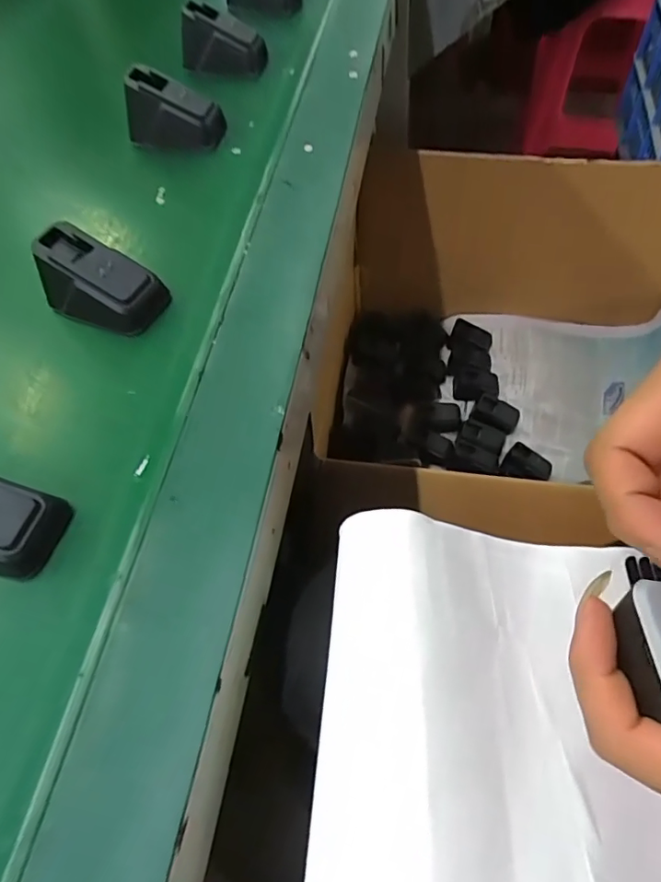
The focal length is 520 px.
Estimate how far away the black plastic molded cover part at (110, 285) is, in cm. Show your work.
Edge pixels: (32, 244), (159, 317)
Physical span: about 8.7 cm
Span in pixels = sqrt((159 - 32)^2 + (317 - 244)^2) = 146 px
Distance = focal length * physical span / span in pixels = 520 * 8.7 / 146 = 31.0 cm
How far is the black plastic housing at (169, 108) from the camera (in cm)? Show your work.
Edge pixels: (124, 83), (225, 132)
Physical span: about 8.6 cm
Span in pixels = sqrt((225 - 124)^2 + (132 - 83)^2) = 112 px
Distance = focal length * physical span / span in pixels = 520 * 8.6 / 112 = 39.9 cm
